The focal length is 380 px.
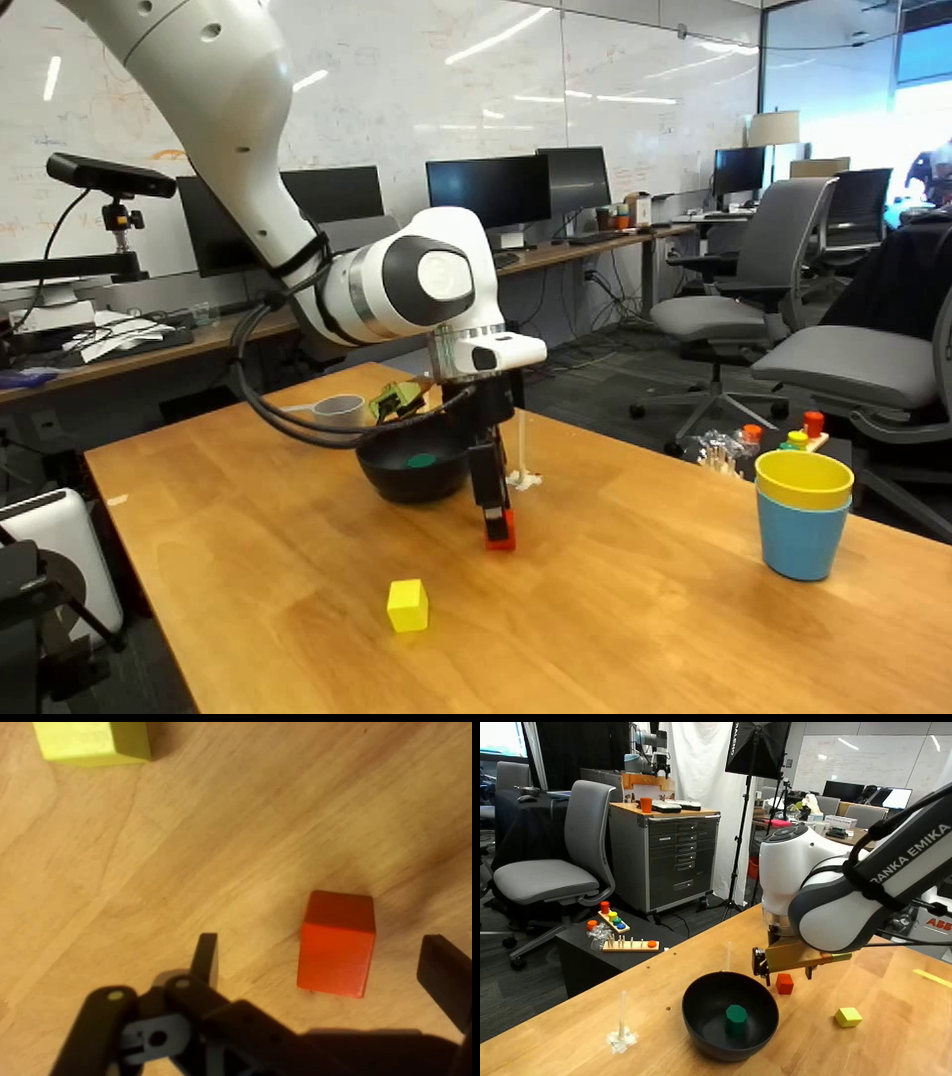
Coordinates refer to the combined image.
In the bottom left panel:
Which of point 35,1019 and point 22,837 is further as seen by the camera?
point 35,1019

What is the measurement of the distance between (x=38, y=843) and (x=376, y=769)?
177 millimetres

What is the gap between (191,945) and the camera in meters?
0.209

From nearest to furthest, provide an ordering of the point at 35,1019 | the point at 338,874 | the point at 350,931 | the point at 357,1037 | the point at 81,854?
the point at 357,1037, the point at 350,931, the point at 338,874, the point at 81,854, the point at 35,1019

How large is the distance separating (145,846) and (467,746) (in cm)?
14.4

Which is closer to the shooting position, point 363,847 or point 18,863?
point 363,847

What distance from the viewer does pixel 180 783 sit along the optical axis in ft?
0.565

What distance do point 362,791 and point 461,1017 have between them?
0.301 feet

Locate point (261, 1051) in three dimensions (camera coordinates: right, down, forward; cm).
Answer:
(0.6, 3.3, 8.1)

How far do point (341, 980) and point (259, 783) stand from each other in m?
0.090

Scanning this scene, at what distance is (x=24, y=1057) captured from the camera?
30.6cm

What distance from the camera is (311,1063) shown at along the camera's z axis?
7.4 cm

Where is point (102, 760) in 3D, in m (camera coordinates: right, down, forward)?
(-0.056, -0.058, 0.160)

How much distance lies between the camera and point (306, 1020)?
0.682 feet

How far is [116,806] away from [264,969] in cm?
11.2

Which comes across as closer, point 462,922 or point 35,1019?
point 462,922

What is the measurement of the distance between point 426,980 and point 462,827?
0.063 m

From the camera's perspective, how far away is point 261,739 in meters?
0.154

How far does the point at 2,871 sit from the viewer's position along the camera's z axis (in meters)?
0.227

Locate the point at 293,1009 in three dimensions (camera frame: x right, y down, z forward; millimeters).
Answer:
(32, 62, 208)

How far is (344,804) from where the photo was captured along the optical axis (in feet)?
0.509

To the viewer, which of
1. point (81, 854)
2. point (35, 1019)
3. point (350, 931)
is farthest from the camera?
point (35, 1019)

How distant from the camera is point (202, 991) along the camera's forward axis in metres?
0.111
